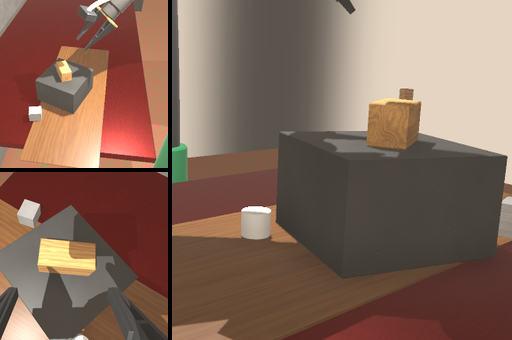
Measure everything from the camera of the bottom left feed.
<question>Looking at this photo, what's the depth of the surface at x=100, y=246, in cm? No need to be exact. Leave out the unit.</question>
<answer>26</answer>
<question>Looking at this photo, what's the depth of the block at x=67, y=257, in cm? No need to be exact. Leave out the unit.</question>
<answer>20</answer>
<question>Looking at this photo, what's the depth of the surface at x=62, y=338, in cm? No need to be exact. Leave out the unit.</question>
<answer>20</answer>
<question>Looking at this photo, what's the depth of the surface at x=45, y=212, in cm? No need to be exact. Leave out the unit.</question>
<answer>37</answer>
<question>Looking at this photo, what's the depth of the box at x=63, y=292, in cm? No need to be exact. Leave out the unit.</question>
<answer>22</answer>
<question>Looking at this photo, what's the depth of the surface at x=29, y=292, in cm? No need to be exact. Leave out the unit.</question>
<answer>21</answer>
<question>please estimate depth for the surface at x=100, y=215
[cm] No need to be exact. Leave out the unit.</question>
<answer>40</answer>
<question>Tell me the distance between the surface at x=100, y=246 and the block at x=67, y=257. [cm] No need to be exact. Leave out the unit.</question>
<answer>8</answer>
